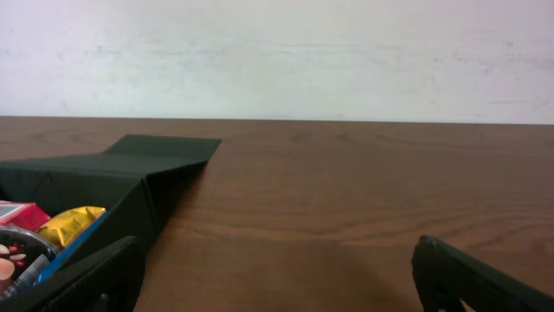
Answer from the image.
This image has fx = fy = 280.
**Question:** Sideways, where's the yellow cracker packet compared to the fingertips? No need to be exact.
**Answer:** Approximately 8 inches left.

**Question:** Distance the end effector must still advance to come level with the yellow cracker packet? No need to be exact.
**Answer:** I'd say 6 inches.

